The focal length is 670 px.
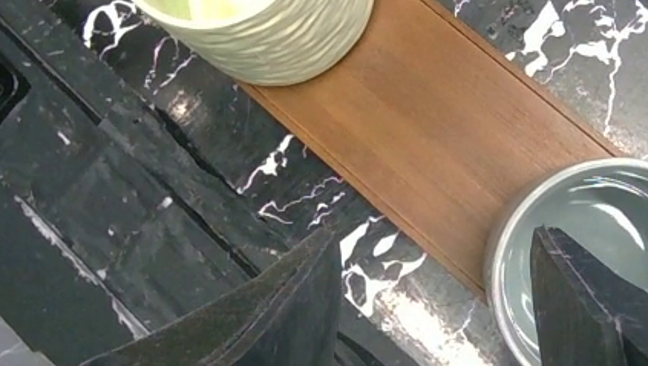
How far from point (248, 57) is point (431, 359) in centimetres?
18.1

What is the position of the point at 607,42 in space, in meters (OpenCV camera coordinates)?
(0.152, -0.076, 0.335)

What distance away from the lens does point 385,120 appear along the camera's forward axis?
1.118 feet

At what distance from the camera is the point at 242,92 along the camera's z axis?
39.3 centimetres

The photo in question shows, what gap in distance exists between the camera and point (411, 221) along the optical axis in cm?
33.4

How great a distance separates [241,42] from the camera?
287mm

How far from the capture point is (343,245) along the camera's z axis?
0.370m

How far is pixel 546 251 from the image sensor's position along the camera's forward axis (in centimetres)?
12.2

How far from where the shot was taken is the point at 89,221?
0.417 m

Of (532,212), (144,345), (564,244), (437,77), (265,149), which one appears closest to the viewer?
(144,345)

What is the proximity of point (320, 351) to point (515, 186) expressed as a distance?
8.69 inches

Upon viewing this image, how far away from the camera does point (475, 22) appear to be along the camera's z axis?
1.171 ft

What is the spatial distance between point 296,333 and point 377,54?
259 millimetres

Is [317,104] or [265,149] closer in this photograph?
[317,104]

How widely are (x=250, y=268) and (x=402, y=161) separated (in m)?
0.113

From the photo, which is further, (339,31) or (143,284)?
(143,284)

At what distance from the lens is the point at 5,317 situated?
42.3 cm

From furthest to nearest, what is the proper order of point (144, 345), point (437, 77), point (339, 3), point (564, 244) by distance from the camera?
point (437, 77), point (339, 3), point (564, 244), point (144, 345)

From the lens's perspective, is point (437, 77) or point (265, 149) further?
point (265, 149)

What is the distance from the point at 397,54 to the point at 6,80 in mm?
244

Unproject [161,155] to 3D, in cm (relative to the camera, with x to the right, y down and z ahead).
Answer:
(-9.1, -1.6, 40.6)

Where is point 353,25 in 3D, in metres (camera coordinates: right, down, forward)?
(0.015, -0.077, 0.325)
